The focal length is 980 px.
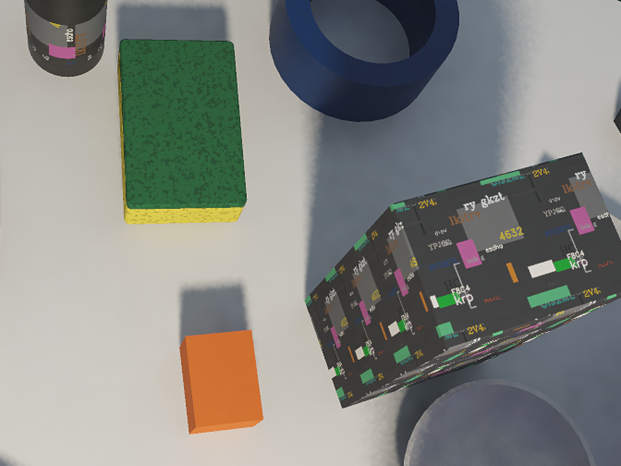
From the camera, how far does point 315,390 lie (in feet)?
1.77

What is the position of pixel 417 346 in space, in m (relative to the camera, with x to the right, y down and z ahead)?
(0.045, 0.048, 0.417)

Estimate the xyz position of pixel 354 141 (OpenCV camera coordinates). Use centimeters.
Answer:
(2.6, -5.6, 59.3)

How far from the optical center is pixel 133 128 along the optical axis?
52.9cm

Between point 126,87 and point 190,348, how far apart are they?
5.86 inches

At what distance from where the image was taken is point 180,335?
532mm

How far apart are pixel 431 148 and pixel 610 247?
200 millimetres

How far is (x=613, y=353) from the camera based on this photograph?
58.9 cm

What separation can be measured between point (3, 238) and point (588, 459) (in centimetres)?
34.1

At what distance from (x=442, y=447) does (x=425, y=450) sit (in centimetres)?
1.3

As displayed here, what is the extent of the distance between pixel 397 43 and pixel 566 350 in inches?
8.48

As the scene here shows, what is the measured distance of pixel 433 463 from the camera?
0.54m

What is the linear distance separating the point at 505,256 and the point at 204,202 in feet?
0.60

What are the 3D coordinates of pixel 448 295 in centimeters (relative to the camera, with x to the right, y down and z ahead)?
(5.6, 2.5, 39.6)

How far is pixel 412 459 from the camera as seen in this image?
0.52 m

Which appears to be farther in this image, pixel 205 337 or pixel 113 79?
pixel 113 79

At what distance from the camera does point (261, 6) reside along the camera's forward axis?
0.61m

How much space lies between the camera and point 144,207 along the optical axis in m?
0.52

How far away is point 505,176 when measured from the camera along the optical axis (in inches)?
16.52
